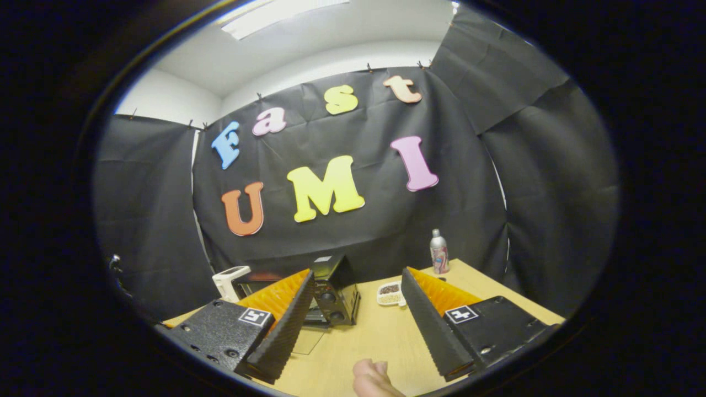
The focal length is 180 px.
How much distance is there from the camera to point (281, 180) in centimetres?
88.6

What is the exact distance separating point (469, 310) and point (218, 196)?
1290 millimetres

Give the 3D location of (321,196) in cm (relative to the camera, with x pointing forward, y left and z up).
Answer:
(84.9, 16.2, 2.8)

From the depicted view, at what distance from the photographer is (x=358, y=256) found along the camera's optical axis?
31.40 inches

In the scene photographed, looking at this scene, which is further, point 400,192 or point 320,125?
point 320,125

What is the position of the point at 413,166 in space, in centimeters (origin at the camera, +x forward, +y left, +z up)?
(79.5, -27.6, 18.7)

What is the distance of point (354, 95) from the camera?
886 millimetres

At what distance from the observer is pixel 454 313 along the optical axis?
6.4cm

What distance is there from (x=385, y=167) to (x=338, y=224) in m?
0.373

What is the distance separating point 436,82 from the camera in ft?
2.684

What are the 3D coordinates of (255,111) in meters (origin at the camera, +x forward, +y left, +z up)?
(0.949, 0.696, 0.721)

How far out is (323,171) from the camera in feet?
2.827

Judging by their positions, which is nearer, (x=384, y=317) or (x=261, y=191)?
(x=384, y=317)

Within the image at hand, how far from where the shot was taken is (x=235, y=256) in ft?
2.887

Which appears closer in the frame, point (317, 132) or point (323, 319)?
point (323, 319)

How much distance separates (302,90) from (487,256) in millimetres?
1585

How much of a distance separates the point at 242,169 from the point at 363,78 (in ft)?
3.347

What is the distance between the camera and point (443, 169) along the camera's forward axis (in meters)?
0.784

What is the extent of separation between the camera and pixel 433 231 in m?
0.607

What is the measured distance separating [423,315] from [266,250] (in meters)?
0.963

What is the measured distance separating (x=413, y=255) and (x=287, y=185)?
0.742 metres
